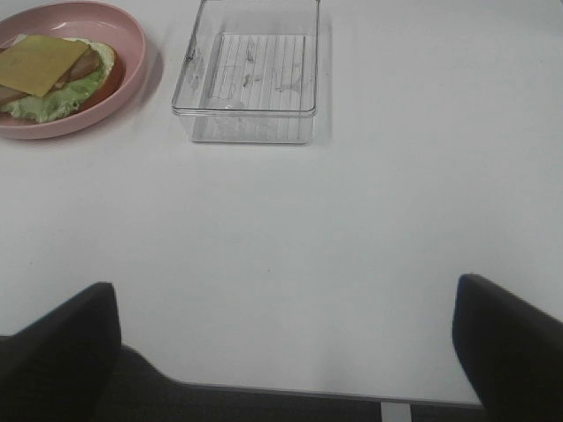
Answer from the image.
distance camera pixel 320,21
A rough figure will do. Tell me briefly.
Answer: The depth is 52 centimetres.
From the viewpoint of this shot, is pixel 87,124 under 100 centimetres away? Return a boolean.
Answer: True
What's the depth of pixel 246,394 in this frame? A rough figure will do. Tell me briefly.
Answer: Estimated at 31 centimetres.
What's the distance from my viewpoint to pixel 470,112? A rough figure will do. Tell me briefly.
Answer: About 44 centimetres from the camera.
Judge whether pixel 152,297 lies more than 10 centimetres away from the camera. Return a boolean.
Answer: True
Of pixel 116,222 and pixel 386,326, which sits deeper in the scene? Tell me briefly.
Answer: My answer is pixel 116,222.
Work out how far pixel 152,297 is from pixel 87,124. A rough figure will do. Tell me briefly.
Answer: About 20 centimetres.
